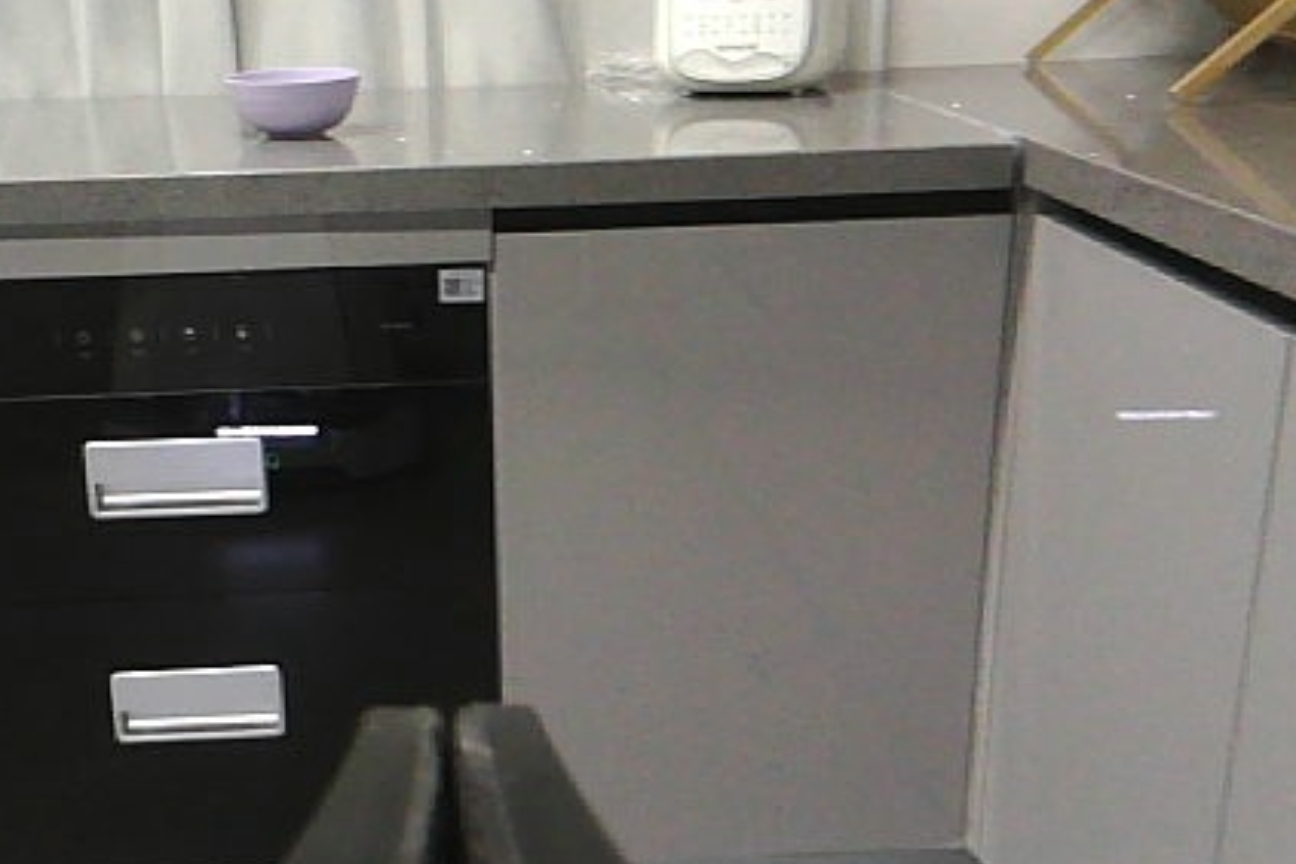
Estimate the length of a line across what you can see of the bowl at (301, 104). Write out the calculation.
Real span ≈ 11.3 cm
Endpoints: (234, 104), (353, 104)
Span in the image = 353 − 234 = 119 px
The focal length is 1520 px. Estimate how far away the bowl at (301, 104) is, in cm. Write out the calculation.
Distance = focal length × real span / span in the image = 1520 × 11.3 / 119 = 144.3 cm
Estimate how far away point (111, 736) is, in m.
1.483
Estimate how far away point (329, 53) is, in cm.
187.7
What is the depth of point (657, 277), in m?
1.332
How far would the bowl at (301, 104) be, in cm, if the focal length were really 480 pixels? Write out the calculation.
Distance = focal length × real span / span in the image = 480 × 11.3 / 119 = 45.6 cm
